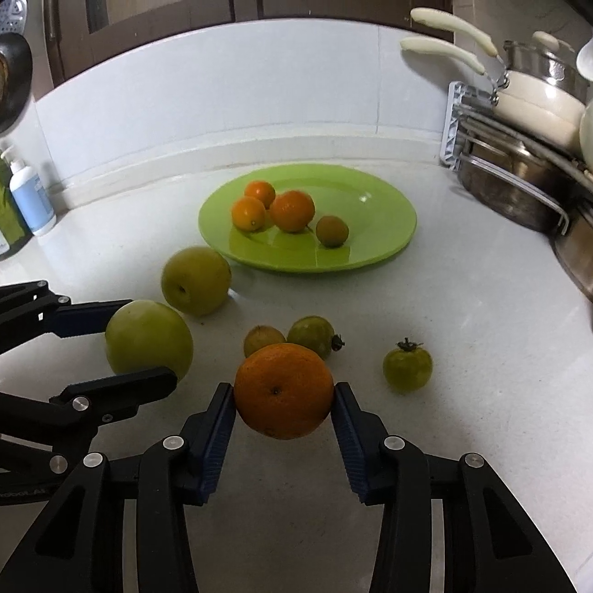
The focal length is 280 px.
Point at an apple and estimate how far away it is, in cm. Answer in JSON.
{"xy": [196, 277], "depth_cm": 17.6}
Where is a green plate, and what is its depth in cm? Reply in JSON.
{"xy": [379, 217], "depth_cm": 26.4}
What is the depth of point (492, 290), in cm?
20.3
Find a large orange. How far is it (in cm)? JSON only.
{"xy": [283, 386], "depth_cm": 10.3}
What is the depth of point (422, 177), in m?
0.36
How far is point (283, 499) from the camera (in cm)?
12.0
